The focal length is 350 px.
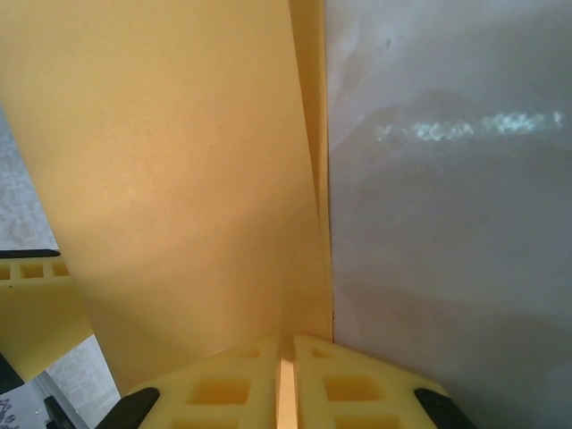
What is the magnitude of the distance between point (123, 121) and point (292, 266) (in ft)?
0.162

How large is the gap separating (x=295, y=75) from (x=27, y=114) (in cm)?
6.5

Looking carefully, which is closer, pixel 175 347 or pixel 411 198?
pixel 411 198

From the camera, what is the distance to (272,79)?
0.066 m

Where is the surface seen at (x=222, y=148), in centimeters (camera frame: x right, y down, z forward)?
(-1.4, -1.5, 7.4)

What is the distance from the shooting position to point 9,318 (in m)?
0.125

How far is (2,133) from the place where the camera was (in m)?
0.261

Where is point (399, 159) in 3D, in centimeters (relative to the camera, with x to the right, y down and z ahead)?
(2.0, -1.0, 6.2)

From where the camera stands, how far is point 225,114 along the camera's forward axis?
0.232 feet

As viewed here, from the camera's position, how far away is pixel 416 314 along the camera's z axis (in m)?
0.068

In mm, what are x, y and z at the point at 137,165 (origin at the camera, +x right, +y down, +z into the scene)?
(-34, -12, 81)

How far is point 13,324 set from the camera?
12.6 centimetres

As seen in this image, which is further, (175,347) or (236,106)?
(175,347)

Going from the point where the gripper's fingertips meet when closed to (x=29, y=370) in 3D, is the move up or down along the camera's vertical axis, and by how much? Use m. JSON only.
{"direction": "down", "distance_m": 0.024}

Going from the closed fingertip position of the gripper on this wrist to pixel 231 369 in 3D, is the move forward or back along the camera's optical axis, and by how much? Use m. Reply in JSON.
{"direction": "back", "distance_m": 0.023}

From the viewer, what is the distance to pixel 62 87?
7.7cm

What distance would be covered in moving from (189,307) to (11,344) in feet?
0.281

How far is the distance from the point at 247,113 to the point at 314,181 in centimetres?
1.9

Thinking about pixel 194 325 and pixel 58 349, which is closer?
pixel 194 325

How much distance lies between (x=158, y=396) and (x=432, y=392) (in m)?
0.048

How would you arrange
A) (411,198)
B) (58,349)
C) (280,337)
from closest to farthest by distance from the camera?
(411,198)
(280,337)
(58,349)

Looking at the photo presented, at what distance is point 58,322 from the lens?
136 millimetres

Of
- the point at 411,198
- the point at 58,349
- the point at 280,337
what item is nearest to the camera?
the point at 411,198

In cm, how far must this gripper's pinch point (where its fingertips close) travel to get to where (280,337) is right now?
0.8

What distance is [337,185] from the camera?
72 mm

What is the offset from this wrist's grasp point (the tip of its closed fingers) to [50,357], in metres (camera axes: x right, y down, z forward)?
(-0.095, 0.020, 0.046)

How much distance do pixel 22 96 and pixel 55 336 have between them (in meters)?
0.099
